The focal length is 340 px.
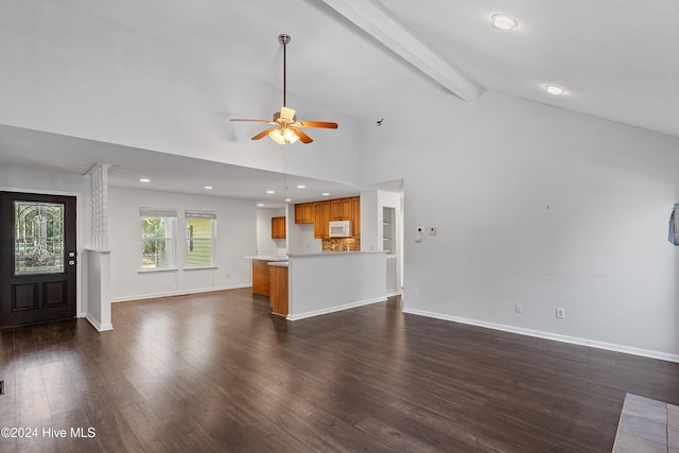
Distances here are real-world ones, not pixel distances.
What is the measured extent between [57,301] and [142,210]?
2.37 metres

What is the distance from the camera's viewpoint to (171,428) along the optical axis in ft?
7.68

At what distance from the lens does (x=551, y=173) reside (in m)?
4.35

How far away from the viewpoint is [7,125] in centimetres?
315

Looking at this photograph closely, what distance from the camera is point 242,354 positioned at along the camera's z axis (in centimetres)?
379

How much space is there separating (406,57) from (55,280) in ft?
20.4

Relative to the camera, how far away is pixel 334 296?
6004 millimetres

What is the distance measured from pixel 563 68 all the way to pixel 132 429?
4.20 metres

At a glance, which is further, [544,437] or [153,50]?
[153,50]

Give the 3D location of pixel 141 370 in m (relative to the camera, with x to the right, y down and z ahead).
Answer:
(-1.93, 1.41, 3.35)

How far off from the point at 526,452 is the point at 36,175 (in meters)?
7.14

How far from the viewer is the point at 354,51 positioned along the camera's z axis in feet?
13.9

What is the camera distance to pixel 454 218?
530cm

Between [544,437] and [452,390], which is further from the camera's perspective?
[452,390]

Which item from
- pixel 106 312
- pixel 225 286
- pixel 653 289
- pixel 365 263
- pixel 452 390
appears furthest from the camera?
pixel 225 286

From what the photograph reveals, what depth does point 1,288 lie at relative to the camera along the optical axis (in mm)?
5105

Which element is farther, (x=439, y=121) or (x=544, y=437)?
(x=439, y=121)

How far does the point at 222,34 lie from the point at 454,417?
4418 mm

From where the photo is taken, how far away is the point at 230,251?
866cm

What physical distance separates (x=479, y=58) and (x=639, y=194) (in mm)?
2318

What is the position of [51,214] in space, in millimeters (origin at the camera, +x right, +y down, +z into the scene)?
(-4690, -190, 5602)

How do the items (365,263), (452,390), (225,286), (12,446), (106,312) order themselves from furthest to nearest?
1. (225,286)
2. (365,263)
3. (106,312)
4. (452,390)
5. (12,446)

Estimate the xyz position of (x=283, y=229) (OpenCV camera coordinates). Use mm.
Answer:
(-1706, 98, 10539)
